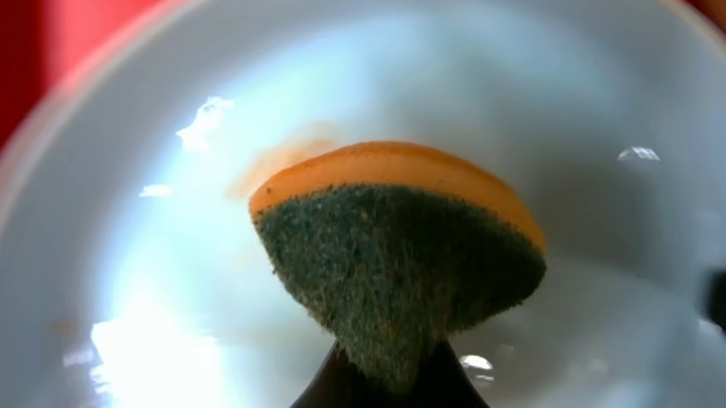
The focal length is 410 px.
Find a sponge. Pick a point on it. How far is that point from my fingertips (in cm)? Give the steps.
Where the fingertips would meet: pixel (388, 328), depth ≈ 9.5 cm
Sponge: pixel (400, 233), depth ≈ 7.4 cm
Forward = object depth − fingertip depth = 7.4 − 9.5 = -2.1 cm
Right of the fingertips ≈ 0.2 cm
Down from the fingertips ≈ -2.5 cm
Straight-line distance = √(forward² + right² + down²) = √((-2.1)² + 0.2² + (-2.5)²) = 3.3 cm
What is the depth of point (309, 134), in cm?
9.1
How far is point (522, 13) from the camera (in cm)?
8.9
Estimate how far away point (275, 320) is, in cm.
9.8
